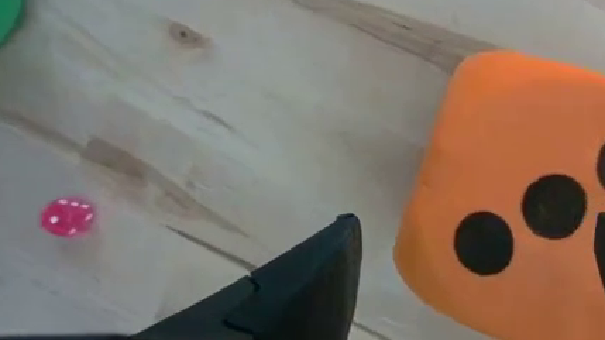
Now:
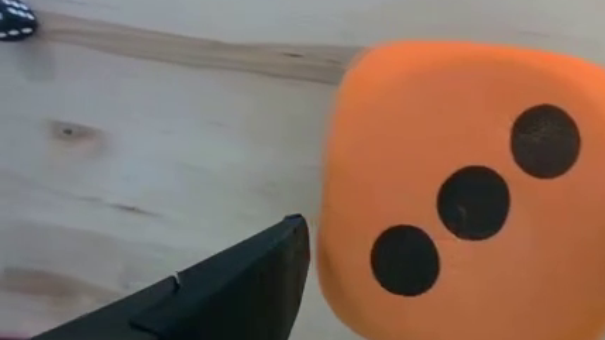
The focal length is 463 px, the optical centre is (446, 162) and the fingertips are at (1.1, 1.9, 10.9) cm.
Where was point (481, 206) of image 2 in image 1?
[559, 210]
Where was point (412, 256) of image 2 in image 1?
[490, 240]
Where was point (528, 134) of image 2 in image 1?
out of view
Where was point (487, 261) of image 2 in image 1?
[554, 259]
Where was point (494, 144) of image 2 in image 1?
[583, 159]
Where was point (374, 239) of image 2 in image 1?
[461, 219]
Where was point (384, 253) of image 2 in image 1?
[466, 233]
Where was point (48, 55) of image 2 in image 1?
out of view
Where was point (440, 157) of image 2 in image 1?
[534, 161]
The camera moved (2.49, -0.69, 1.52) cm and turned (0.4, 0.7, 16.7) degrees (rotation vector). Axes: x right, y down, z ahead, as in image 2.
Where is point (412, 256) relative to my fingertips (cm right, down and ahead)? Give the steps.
In image 1: (490, 240)
Lens distortion: small
Without the rotation = (490, 240) rotated by (-0.4, -0.7, -16.7) degrees = (505, 228)
Shift in x = 505 - 412 = 93 px
Pixels from centre = 505 - 446 = 59 px
Depth = (focal length * move right - pixels from centre * move ahead) / shift = (463 * 2.49 - 59 * 1.52) / 93 = (1152.87 - 89.68) / 93 = 1063.19 / 93 = 11.4 cm
Right of the camera = (x - centre x) * depth / focal length = (412 - 446) * 11.4 / 463 = -0.8 cm
Down from the camera = (y - centre y) * depth / focal length = (256 - 162) * 11.4 / 463 = 2.3 cm
Offset = (right, down, depth) - fingertips = (-0.8, 2.3, 11.4) - (1.1, 1.9, 10.9) = (-1.9, 0.4, 0.5) cm
Between the fingers? yes
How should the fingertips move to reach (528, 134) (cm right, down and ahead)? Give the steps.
In image 1: out of view, so can't triangulate
Depth by eye: about 10.8 cm
Right of the camera = (x - centre x) * depth / focal length = (528 - 446) * 10.8 / 463 = 1.9 cm
Down from the camera = (y - centre y) * depth / focal length = (134 - 162) * 10.8 / 463 = -0.7 cm
Offset = (right, down, depth) - fingertips = (1.9, -0.7, 10.8) - (1.1, 1.9, 10.9) = (0.8, -2.6, -0.1) cm
Between the fingers? no
